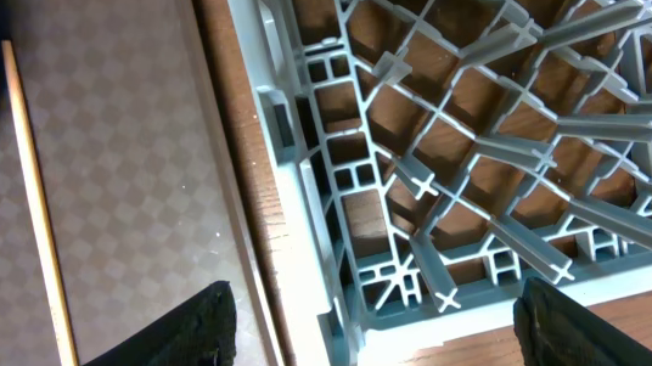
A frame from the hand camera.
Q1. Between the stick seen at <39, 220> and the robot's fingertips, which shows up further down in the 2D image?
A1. the robot's fingertips

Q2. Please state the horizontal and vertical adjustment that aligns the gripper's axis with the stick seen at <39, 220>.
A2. 21.4 cm to the left, 6.3 cm down

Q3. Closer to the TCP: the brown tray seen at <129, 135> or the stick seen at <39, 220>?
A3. brown tray

